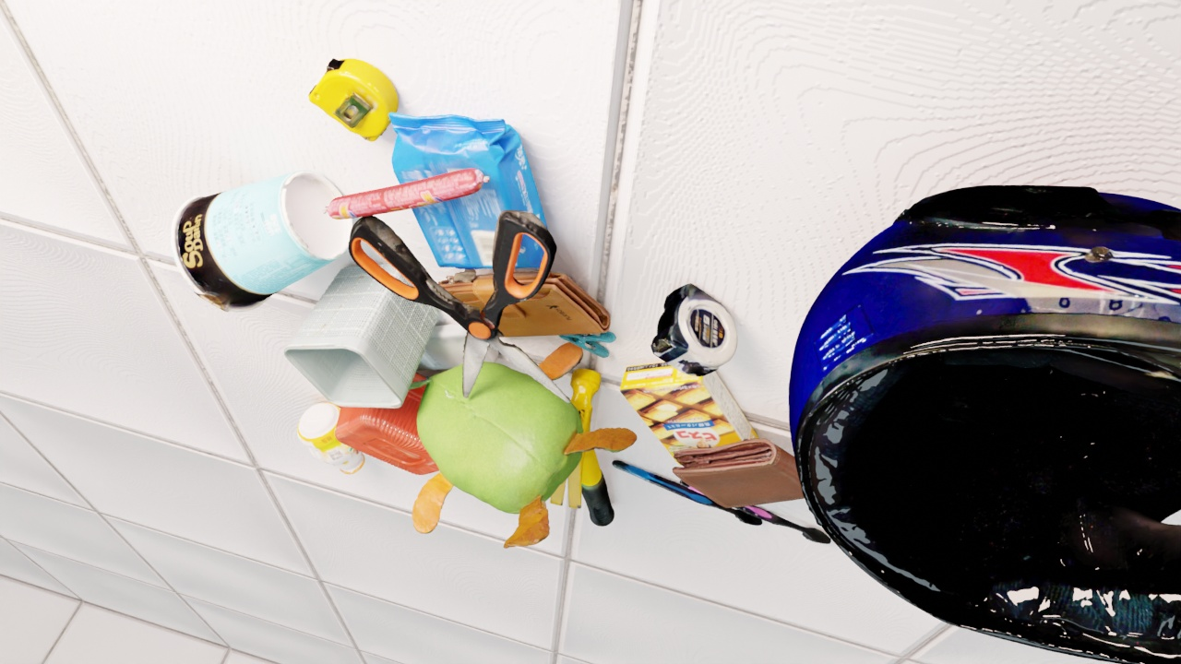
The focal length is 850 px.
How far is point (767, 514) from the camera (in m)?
0.96
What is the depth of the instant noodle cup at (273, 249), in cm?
72.6
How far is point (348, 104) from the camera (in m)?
0.61
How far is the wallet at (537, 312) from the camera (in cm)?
74.5
